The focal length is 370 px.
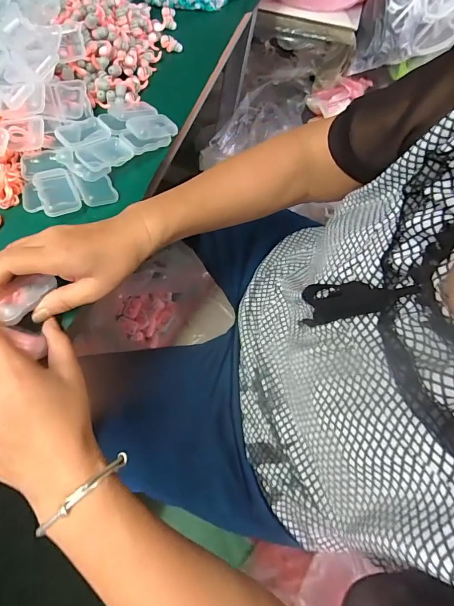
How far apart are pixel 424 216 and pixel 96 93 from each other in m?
0.375

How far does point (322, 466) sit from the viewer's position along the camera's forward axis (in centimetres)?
30.9

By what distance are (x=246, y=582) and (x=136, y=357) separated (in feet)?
0.918

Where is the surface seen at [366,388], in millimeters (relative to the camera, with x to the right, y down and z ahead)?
(84, 49, 267)

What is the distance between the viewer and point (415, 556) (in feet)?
0.719

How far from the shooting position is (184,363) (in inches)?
19.54

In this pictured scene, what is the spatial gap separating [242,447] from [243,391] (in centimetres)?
5.2

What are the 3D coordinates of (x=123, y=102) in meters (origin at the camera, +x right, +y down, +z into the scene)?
(-0.124, -0.240, 0.398)

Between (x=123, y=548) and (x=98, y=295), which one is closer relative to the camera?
(x=123, y=548)

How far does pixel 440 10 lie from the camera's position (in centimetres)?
69.0

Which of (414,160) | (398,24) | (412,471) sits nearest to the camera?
(412,471)

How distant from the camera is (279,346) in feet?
1.232

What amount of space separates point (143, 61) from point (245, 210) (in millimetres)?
266

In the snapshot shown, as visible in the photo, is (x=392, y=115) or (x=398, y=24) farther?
(x=398, y=24)

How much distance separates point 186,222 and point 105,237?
0.072 meters

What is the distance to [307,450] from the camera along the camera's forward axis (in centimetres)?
32.9

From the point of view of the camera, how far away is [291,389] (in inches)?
13.68

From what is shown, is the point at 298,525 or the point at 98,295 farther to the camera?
the point at 298,525

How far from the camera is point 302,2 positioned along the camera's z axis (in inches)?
25.43

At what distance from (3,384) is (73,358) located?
0.187ft

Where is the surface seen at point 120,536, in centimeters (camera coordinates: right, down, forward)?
(-6.9, 13.8, 25.2)

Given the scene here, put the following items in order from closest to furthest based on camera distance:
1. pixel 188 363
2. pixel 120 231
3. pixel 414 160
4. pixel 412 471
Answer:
pixel 412 471
pixel 414 160
pixel 120 231
pixel 188 363

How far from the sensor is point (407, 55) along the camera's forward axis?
2.410 ft
